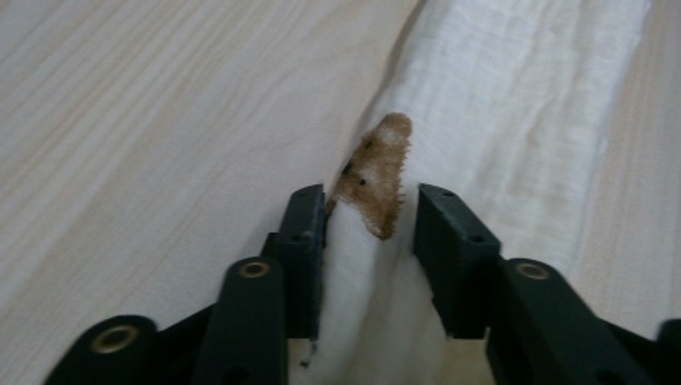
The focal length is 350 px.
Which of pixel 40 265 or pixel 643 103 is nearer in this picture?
pixel 40 265

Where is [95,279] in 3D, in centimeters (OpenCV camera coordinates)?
(-7.4, 2.6, 10.5)

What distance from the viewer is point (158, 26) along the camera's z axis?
5.45 inches

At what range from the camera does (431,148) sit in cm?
10.5

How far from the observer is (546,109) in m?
0.135

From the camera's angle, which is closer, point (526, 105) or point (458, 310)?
point (458, 310)

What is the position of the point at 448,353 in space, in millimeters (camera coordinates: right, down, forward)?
(27, 40, 86)

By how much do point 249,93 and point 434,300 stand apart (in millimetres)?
97

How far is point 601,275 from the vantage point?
115 millimetres

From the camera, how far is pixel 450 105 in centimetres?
11.4

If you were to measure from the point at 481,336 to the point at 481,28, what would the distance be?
0.115 m

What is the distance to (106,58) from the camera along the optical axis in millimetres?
132

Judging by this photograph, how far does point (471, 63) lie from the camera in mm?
127

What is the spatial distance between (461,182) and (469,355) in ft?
0.156

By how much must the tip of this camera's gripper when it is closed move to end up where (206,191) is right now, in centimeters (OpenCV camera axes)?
(-5.4, -0.8, 0.3)

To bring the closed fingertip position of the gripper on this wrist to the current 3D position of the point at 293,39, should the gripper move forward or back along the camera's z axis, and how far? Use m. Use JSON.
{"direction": "forward", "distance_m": 0.027}

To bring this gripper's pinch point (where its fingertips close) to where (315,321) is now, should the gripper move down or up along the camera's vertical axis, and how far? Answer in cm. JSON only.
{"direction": "down", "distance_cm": 2.0}

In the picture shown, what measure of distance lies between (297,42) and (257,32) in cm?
1.7

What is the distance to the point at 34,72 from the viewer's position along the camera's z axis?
5.02 inches

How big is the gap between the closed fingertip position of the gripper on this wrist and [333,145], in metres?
0.030

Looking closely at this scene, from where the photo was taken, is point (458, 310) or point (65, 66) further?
point (65, 66)

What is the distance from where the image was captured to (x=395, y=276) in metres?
0.092

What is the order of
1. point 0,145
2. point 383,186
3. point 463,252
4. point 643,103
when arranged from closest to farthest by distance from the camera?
point 463,252 → point 383,186 → point 0,145 → point 643,103

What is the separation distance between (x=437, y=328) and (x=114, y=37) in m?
0.155

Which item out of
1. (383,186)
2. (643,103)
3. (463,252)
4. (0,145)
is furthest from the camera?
(643,103)

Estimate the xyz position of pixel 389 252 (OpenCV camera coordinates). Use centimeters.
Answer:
(1.3, 1.6, 9.2)

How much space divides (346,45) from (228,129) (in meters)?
0.058
